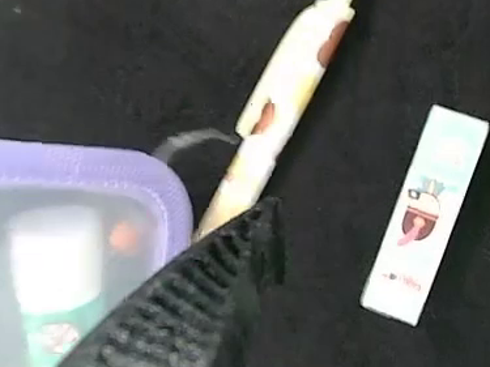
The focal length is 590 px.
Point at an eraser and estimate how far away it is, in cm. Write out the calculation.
Position in the image: (452, 141)
Edges: (387, 315), (462, 114)
Size in the image = √((462 - 387)² + (315 - 114)²) = 215 px
Physical size ≈ 6.6 cm
Distance from the camera = focal length · physical size / size in the image = 590 · 6.6 / 215 = 18.1 cm
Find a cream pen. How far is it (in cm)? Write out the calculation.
Position in the image: (289, 80)
Edges: (254, 91), (300, 115)
Size in the image = √((300 - 254)² + (115 - 91)²) = 52 px
Physical size ≈ 1.8 cm
Distance from the camera = focal length · physical size / size in the image = 590 · 1.8 / 52 = 20.4 cm
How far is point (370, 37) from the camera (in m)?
0.194
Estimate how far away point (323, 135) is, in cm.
19.7
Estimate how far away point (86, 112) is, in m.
0.214
